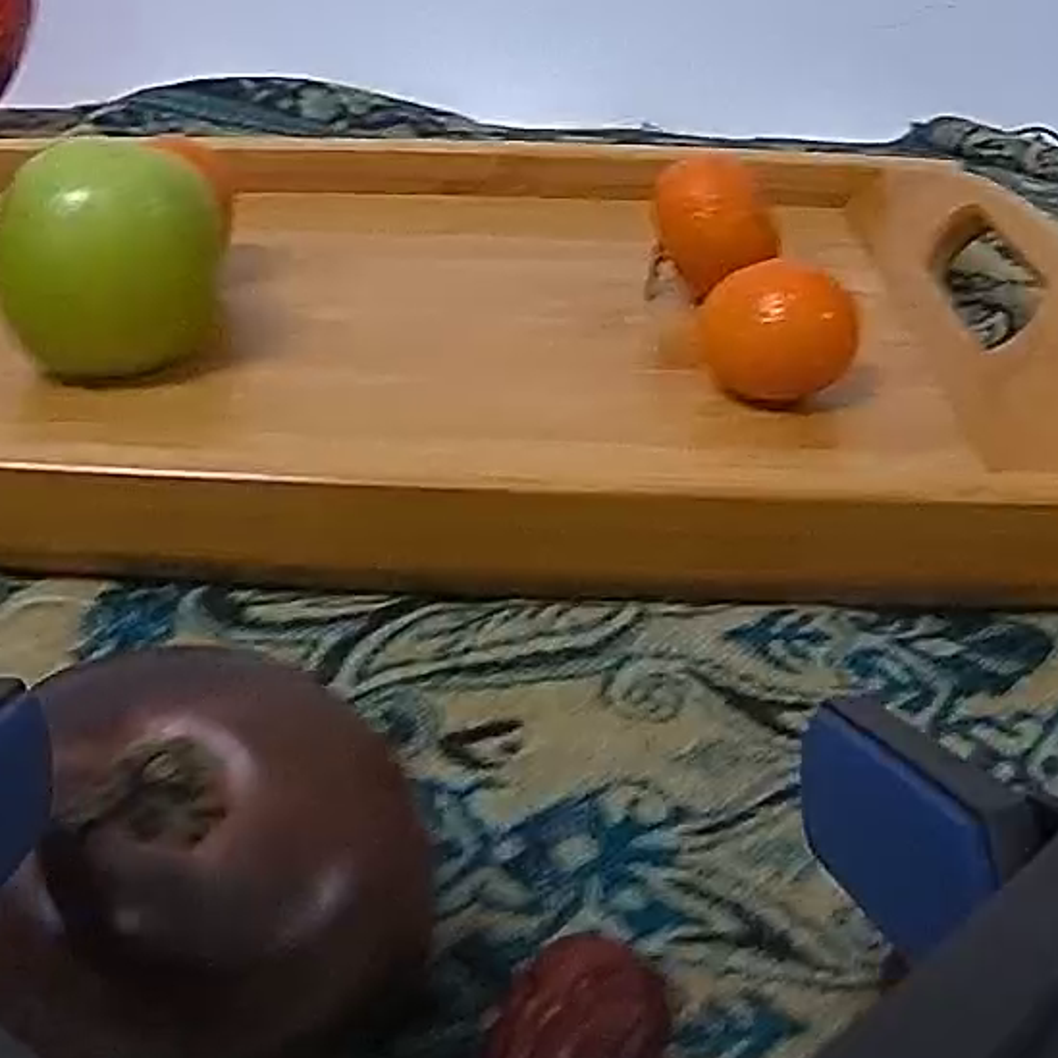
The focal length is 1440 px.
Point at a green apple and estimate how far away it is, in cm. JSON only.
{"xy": [106, 259], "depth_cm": 33.1}
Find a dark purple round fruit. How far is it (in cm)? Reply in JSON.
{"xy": [218, 856], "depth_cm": 16.4}
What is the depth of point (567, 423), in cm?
32.8
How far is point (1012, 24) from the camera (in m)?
0.740
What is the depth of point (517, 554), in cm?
26.5
